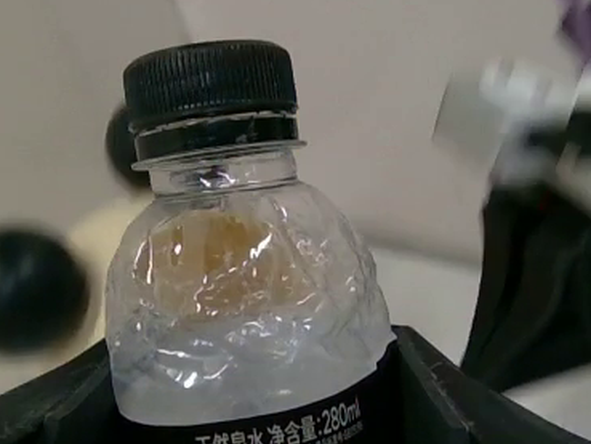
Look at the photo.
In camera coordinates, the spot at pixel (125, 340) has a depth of 111mm.
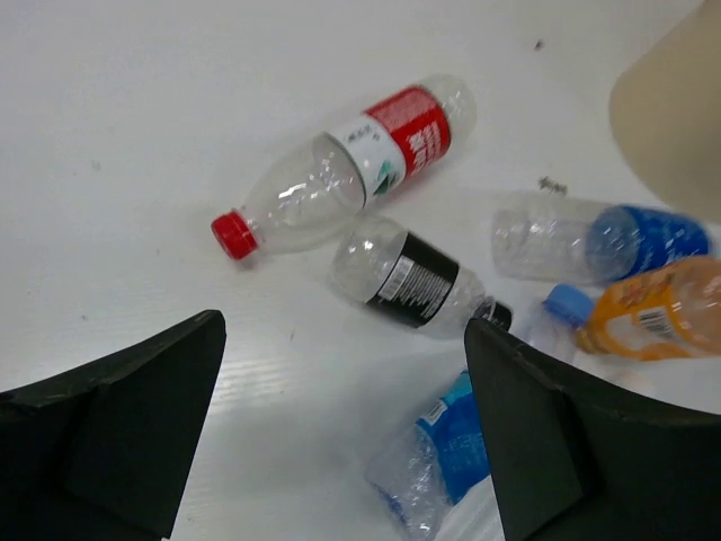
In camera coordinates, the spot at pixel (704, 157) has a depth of 388mm.
